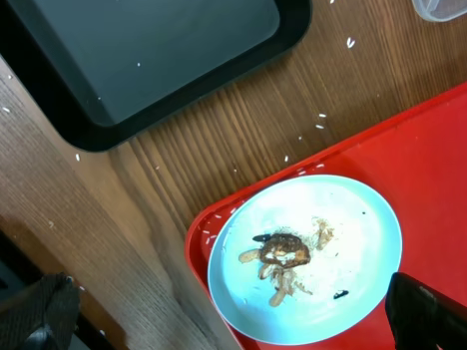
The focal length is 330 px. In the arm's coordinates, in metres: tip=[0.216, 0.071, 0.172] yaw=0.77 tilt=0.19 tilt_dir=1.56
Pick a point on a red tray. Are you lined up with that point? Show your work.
Red tray: at (452, 159)
Going straight down, the gripper lands at: (201, 144)
Offset right in the picture ≈ 0.236 m
Offset up in the picture ≈ -0.016 m
Picture right, in the arm's axes = (cos(yaw), sin(yaw)) = (cos(0.77), sin(0.77)) = (0.718, 0.696)
Picture up, in the arm's axes = (-sin(yaw), cos(yaw)) = (-0.696, 0.718)
Move = offset right × picture right + offset up × picture up = 0.236 × (0.718, 0.696) + (-0.016) × (-0.696, 0.718) = (0.181, 0.153) m
Target = tip + move = (0.216, 0.071) + (0.181, 0.153) = (0.397, 0.224) m
Length of the move = √(0.181² + 0.153²) = 0.237 m
Lined up (within 0.02 m)? 0.237 ≥ 0.02, so no
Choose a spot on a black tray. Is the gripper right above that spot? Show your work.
Black tray: at (88, 126)
Going straight down, the gripper lands at: (201, 144)
Offset right in the picture ≈ -0.086 m
Offset up in the picture ≈ 0.018 m
Picture right, in the arm's axes = (cos(yaw), sin(yaw)) = (cos(0.77), sin(0.77)) = (0.718, 0.696)
Picture up, in the arm's axes = (-sin(yaw), cos(yaw)) = (-0.696, 0.718)
Move = offset right × picture right + offset up × picture up = -0.086 × (0.718, 0.696) + 0.018 × (-0.696, 0.718) = (-0.074, -0.047) m
Target = tip + move = (0.216, 0.071) + (-0.074, -0.047) = (0.142, 0.024) m
Length of the move = √((-0.074)² + (-0.047)²) = 0.088 m
Lined up (within 0.02 m)? 0.088 ≥ 0.02, so no
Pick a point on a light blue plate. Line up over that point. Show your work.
Light blue plate: at (332, 197)
Going straight down, the gripper lands at: (201, 144)
Offset right in the picture ≈ 0.117 m
Offset up in the picture ≈ -0.048 m
Picture right, in the arm's axes = (cos(yaw), sin(yaw)) = (cos(0.77), sin(0.77)) = (0.718, 0.696)
Picture up, in the arm's axes = (-sin(yaw), cos(yaw)) = (-0.696, 0.718)
Move = offset right × picture right + offset up × picture up = 0.117 × (0.718, 0.696) + (-0.048) × (-0.696, 0.718) = (0.117, 0.047) m
Target = tip + move = (0.216, 0.071) + (0.117, 0.047) = (0.333, 0.118) m
Length of the move = √(0.117² + 0.047²) = 0.126 m
Lined up before the move (within 0.02 m)? 0.126 ≥ 0.02, so no
